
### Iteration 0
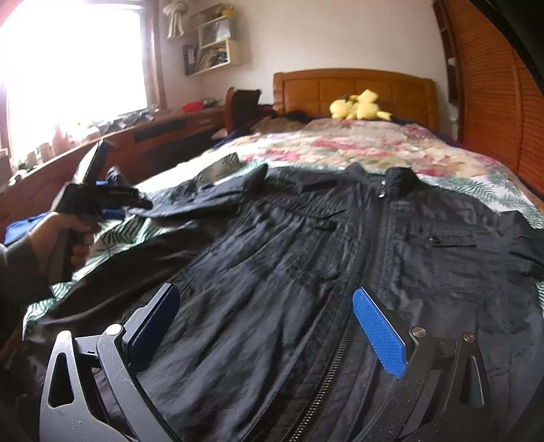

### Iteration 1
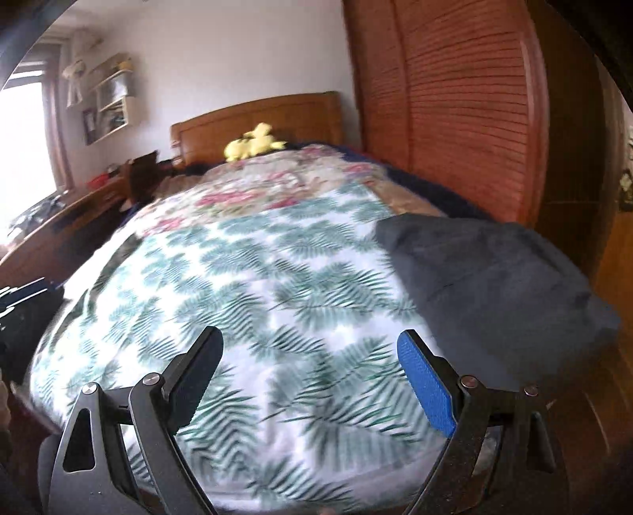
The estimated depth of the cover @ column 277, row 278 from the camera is 467 millimetres.
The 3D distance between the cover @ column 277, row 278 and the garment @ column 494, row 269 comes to 371 millimetres.
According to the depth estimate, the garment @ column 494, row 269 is 234 millimetres from the camera.
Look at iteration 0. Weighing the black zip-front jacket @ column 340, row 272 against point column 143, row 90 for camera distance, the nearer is the black zip-front jacket @ column 340, row 272.
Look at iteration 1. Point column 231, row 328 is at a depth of 368 millimetres.
